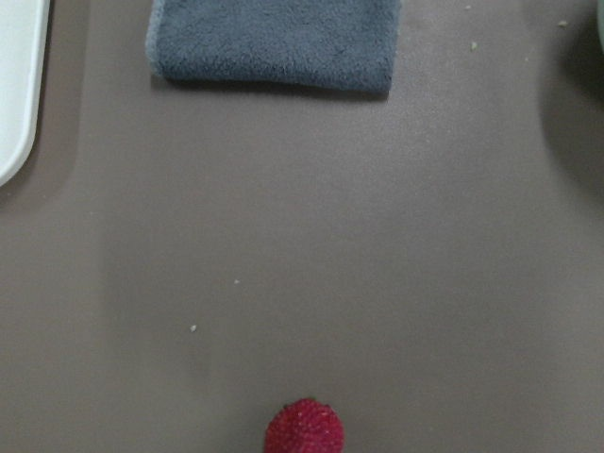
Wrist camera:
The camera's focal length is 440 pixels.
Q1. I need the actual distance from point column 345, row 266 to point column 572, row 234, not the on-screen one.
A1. ~10.6 centimeters

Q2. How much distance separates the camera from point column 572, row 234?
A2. ~20.3 centimeters

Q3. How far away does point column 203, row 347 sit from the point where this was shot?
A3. ~20.4 centimeters

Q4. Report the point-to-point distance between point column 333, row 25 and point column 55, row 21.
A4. ~15.5 centimeters

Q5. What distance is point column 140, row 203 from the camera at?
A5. ~21.9 centimeters

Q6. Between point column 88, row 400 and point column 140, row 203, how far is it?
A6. ~9.6 centimeters

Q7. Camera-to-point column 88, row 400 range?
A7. ~20.3 centimeters

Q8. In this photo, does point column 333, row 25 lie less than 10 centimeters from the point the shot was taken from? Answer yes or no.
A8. no

